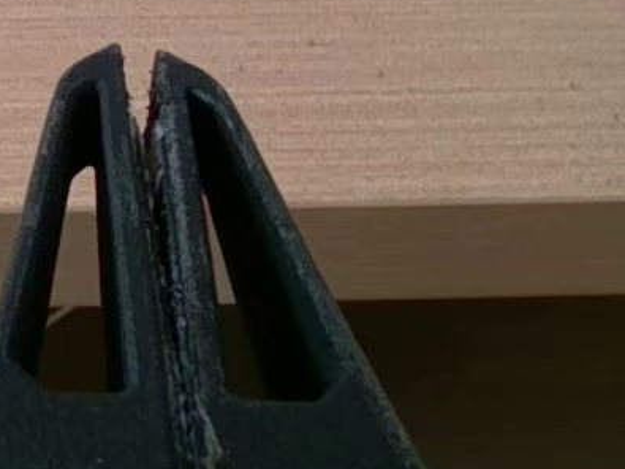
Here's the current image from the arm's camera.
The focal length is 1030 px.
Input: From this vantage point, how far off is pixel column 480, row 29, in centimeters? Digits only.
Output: 25.6
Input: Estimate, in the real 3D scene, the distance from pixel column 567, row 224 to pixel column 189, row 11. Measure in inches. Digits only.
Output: 3.7
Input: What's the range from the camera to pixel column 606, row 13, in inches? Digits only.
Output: 10.5
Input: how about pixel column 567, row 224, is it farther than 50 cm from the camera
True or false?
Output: false
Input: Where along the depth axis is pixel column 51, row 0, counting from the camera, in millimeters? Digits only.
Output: 235
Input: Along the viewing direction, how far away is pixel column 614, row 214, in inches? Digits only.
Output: 9.4
